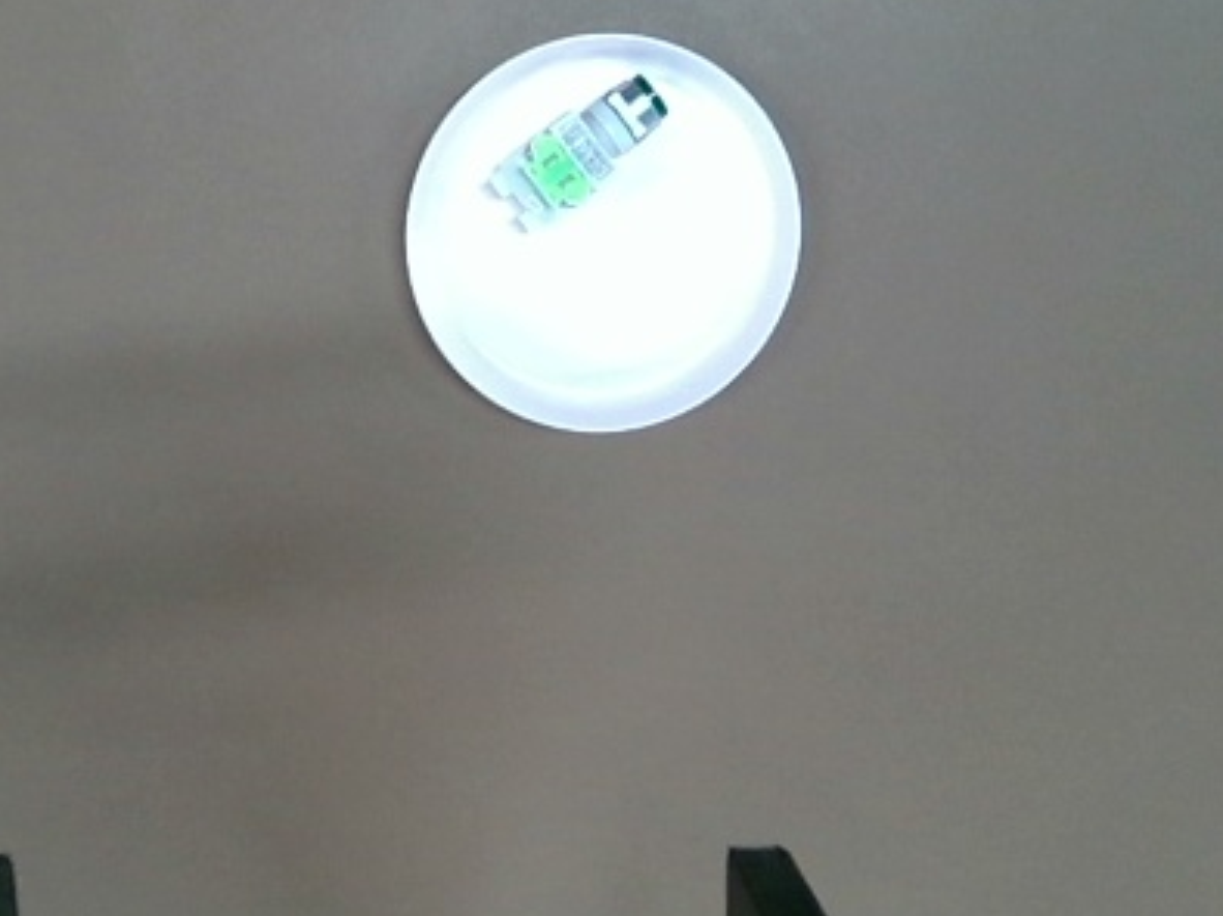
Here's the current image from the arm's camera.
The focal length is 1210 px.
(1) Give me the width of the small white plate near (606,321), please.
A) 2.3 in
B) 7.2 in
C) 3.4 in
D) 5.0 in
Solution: B
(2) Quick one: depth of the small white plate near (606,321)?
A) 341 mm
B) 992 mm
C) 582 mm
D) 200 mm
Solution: C
